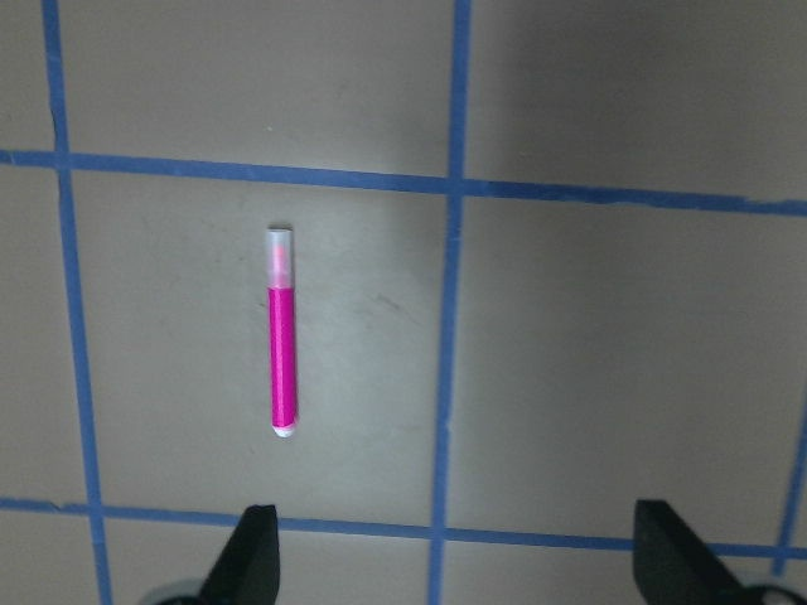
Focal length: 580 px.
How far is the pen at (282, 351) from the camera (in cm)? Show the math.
True size ≈ 14.0 cm
Edges: (278, 228), (285, 436)
Size in the image = sqrt((285 - 278)^2 + (436 - 228)^2) = 208 px
Depth = focal length * true size / size in the image = 580 * 14.0 / 208 = 39.0 cm
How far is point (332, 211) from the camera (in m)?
0.363
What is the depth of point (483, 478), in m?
0.403
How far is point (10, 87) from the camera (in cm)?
35.3
